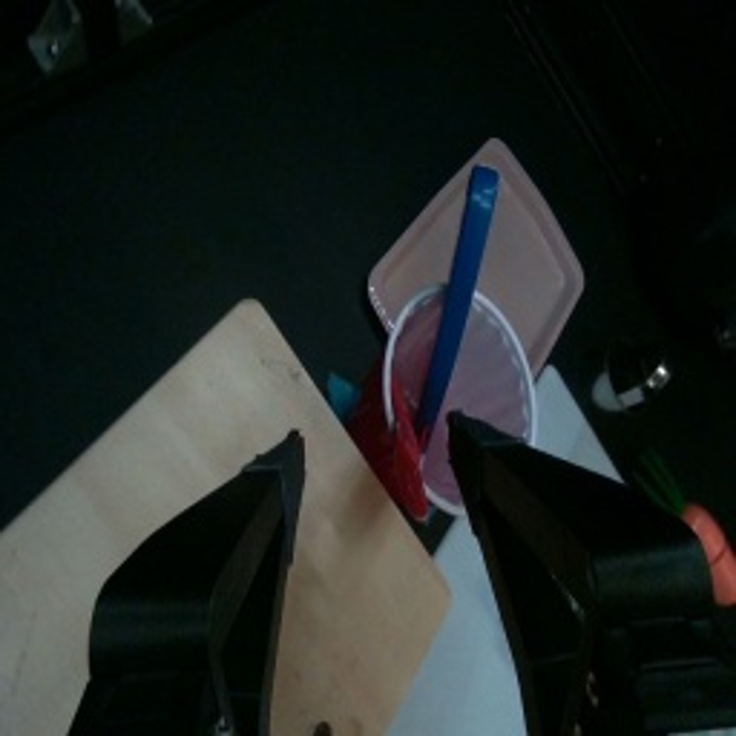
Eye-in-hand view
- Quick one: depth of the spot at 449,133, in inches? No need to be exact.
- approximately 16 in
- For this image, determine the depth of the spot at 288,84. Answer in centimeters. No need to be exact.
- approximately 36 cm
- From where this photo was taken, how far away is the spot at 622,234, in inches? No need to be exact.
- approximately 19 in
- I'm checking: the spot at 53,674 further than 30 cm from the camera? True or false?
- false
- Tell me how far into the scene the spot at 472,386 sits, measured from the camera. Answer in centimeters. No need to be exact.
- approximately 29 cm
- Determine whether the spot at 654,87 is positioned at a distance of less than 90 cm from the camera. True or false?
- true
